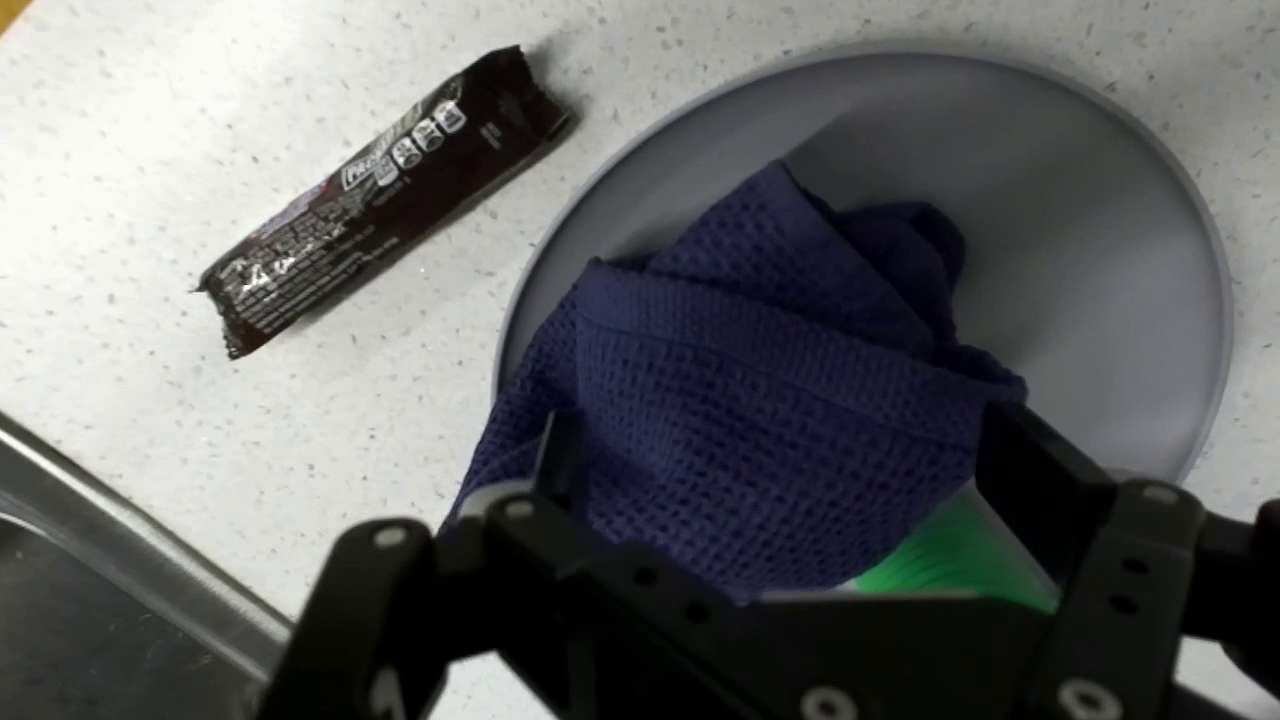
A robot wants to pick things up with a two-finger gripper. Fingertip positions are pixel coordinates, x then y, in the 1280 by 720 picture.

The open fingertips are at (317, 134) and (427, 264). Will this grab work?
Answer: Yes

